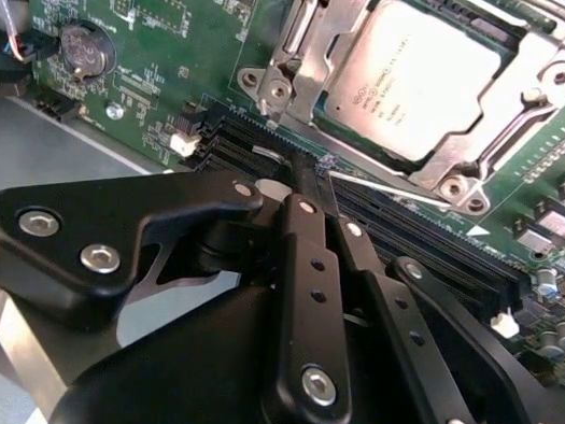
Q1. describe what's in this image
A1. A black gripper reaches over a green circuit board with a processor in a metal socket frame, long black slots and a round coin cell.

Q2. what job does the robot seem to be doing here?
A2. It seems to be working at the memory slots on a computer motherboard, perhaps inserting or removing a module.

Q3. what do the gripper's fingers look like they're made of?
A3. Black plastic or coated metal, with metal screws

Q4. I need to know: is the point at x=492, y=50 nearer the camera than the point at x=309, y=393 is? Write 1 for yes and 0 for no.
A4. 0

